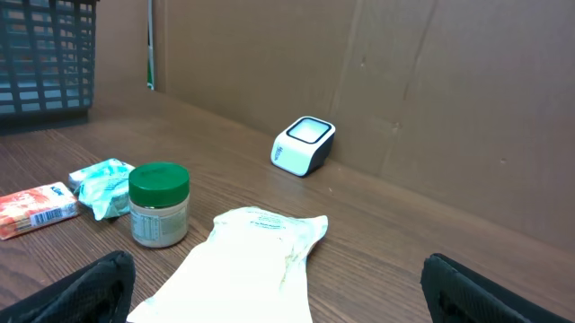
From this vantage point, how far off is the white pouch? 29.4 centimeters.
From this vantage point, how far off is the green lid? 32.6 centimeters.
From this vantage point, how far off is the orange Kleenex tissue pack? 33.6 centimeters.
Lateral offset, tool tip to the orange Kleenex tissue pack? Left: 29.3 centimeters.
